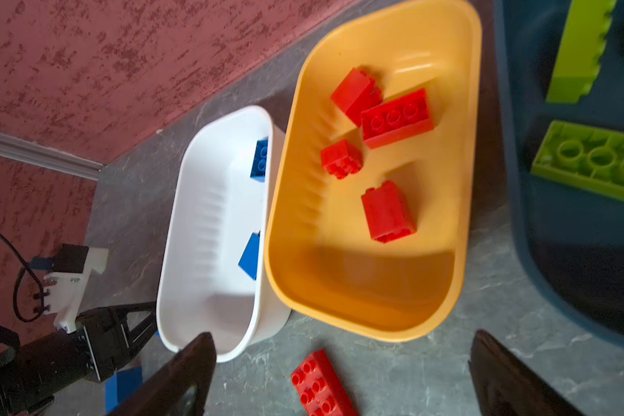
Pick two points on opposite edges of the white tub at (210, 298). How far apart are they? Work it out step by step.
Real span ≈ 25.2 cm
Edges: (216, 120), (224, 361)
Span in the image = √((224 - 216)² + (361 - 120)²) = 241 px
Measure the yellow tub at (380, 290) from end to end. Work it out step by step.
Real span ≈ 24.5 cm
Edges: (356, 332), (390, 7)
Span in the image = √((390 - 356)² + (332 - 7)²) = 327 px
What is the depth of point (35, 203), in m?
0.614
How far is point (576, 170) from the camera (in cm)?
17.4
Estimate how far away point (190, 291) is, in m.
0.328
